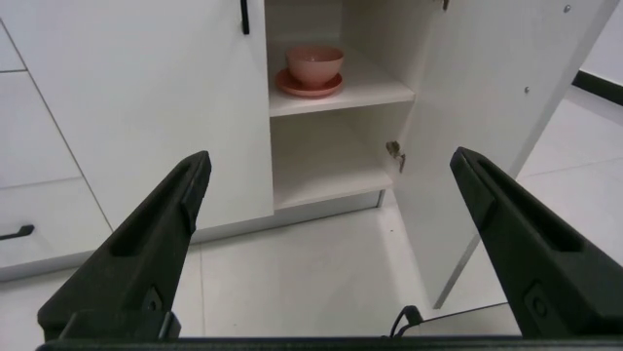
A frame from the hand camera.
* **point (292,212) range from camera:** 36.0 inches.
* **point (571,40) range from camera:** 17.5 inches.
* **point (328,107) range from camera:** 27.9 inches.
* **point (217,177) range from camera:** 27.7 inches.
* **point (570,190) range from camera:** 45.8 inches.
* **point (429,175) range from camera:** 30.7 inches.
